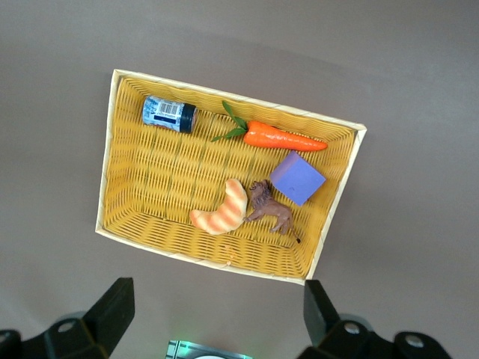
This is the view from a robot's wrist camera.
- L/R offset from the gripper to the striped croissant located at (221, 221) (millimeters): 20 left
- lateral and vertical TCP move to the brown basket located at (163, 173) (millimeters): 128 left, 30 up
- jaw tips to the brown basket located at (163, 173) forward along the gripper's pointing direction (millimeters): 371
- fingertips to the striped croissant located at (221, 221) along approach axis (millimeters): 344
